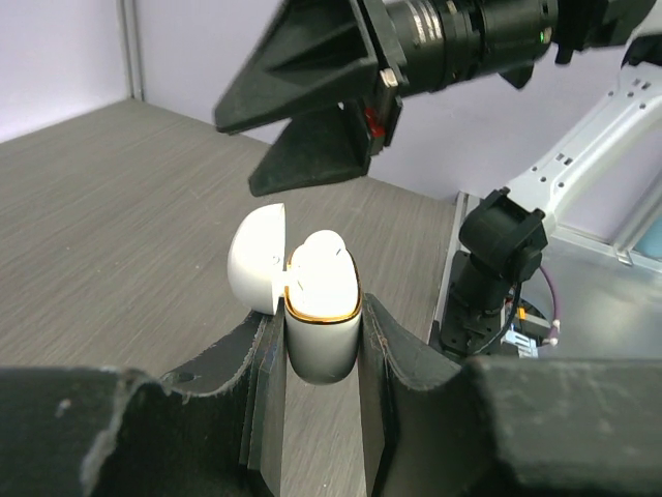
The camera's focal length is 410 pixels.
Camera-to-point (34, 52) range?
approximately 65.8 centimeters
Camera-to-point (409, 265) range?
approximately 57.3 centimeters
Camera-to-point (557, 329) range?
approximately 51.0 centimeters
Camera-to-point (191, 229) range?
approximately 54.6 centimeters
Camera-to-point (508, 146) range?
approximately 69.6 centimeters
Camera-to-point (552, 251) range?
approximately 67.6 centimeters
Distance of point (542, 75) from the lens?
approximately 62.3 centimeters
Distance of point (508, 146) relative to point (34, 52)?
approximately 80.5 centimeters
